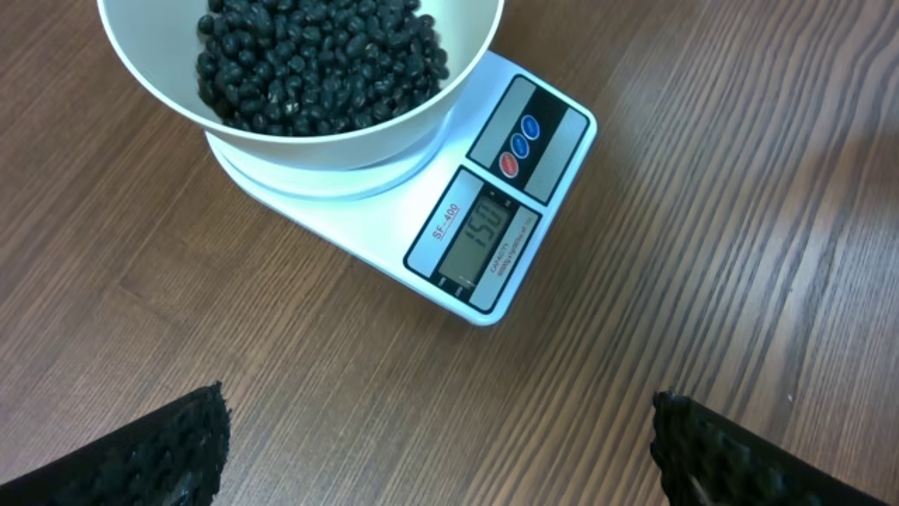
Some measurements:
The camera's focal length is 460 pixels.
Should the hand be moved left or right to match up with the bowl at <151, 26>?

From what I can see, left.

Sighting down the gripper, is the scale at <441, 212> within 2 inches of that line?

Yes

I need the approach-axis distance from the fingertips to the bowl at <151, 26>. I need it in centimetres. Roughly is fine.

15 centimetres in the pointing direction.

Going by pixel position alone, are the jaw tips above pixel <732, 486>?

Yes.

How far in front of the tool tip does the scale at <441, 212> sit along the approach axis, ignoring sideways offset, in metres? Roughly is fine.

About 0.17 metres, forward only.

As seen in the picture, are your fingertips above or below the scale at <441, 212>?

The fingertips appear below the scale at <441, 212> in the picture.

